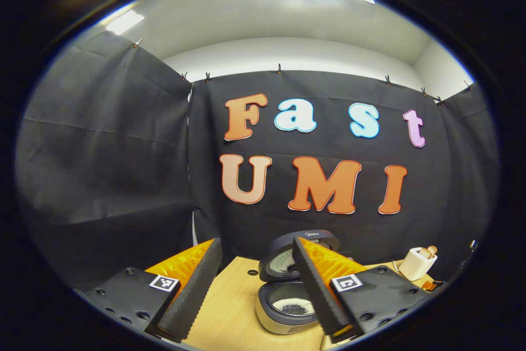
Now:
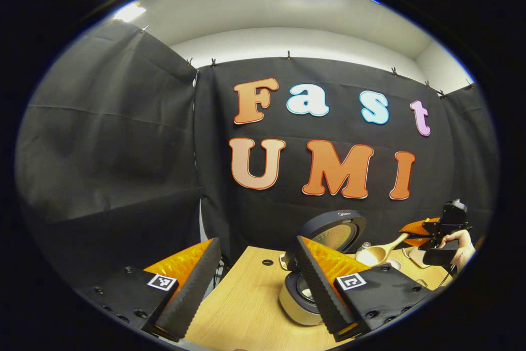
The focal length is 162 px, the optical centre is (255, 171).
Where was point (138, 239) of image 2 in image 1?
[132, 245]
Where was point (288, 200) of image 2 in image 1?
[275, 214]
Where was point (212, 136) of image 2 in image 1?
[204, 151]
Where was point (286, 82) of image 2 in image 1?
[275, 97]
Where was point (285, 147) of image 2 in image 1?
[272, 164]
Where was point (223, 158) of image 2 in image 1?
[215, 173]
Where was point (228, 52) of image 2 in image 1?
[221, 65]
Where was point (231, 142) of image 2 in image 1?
[221, 158]
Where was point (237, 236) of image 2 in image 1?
[228, 247]
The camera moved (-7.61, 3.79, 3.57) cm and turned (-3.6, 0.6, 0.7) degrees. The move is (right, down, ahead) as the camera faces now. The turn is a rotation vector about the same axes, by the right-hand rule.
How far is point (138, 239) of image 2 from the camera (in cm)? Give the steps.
Match in image 1: (132, 245)
Lens distortion: too large to triangulate
Depth ≈ 50.3 cm
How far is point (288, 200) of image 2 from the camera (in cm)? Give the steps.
Match in image 1: (275, 214)
Lens distortion: too large to triangulate
Depth ≈ 84.4 cm
